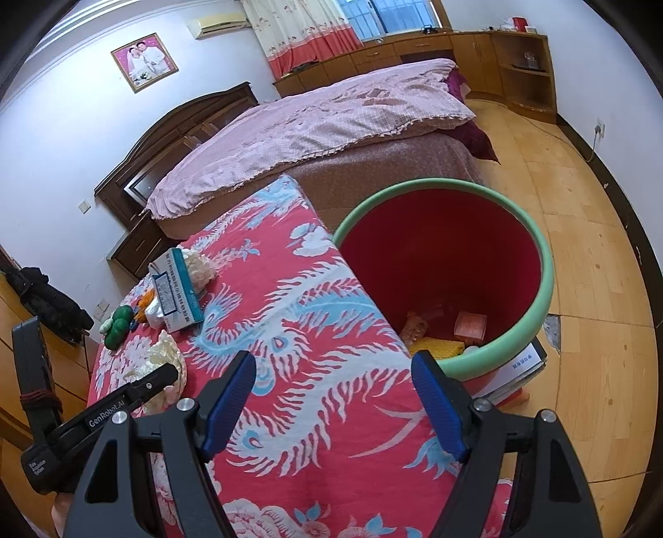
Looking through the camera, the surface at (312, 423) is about 147 mm away.
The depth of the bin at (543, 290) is 145 mm.
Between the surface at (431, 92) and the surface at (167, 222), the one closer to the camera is the surface at (431, 92).
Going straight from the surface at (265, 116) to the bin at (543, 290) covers 2181 mm.
